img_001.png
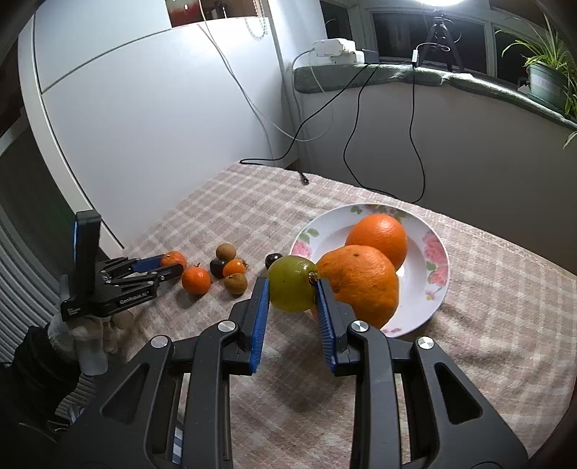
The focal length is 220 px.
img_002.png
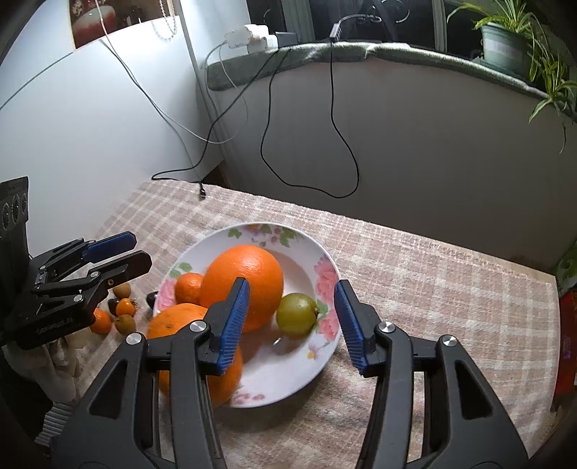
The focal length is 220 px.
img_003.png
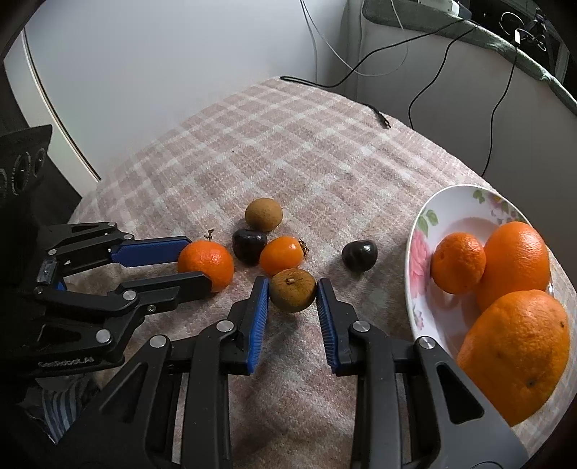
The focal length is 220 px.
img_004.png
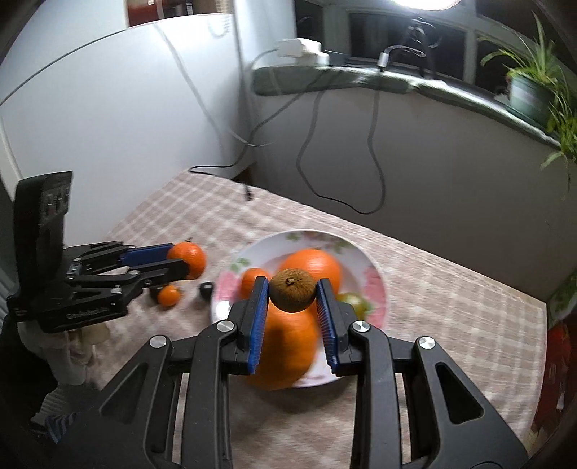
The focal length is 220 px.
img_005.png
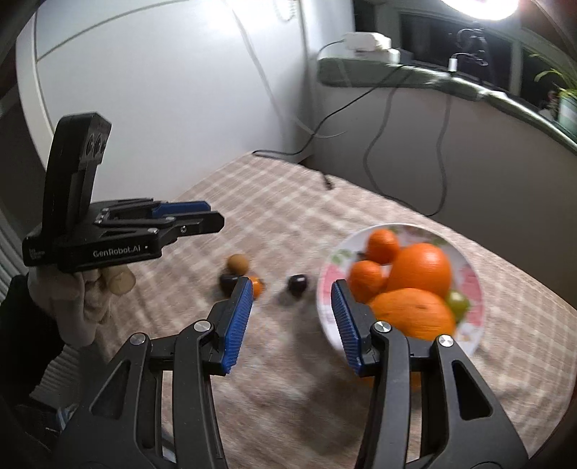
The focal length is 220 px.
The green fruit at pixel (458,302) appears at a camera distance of 15.6 cm.
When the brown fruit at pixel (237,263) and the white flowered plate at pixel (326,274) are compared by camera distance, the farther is the brown fruit.
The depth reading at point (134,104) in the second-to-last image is 33.0 cm.
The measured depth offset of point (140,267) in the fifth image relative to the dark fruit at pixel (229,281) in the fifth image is 3.8 cm.
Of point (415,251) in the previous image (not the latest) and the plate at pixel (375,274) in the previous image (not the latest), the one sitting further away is point (415,251) in the previous image (not the latest).
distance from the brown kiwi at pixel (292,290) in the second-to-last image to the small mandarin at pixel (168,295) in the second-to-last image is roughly 20.1 cm
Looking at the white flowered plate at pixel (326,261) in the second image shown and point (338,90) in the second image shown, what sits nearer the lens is the white flowered plate at pixel (326,261) in the second image shown.
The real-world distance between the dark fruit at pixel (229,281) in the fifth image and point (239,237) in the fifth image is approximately 7.9 cm.
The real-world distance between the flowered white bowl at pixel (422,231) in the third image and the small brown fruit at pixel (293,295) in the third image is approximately 9.4 cm.
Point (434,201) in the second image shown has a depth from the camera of 44.9 cm.
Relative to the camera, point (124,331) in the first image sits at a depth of 22.8 cm.
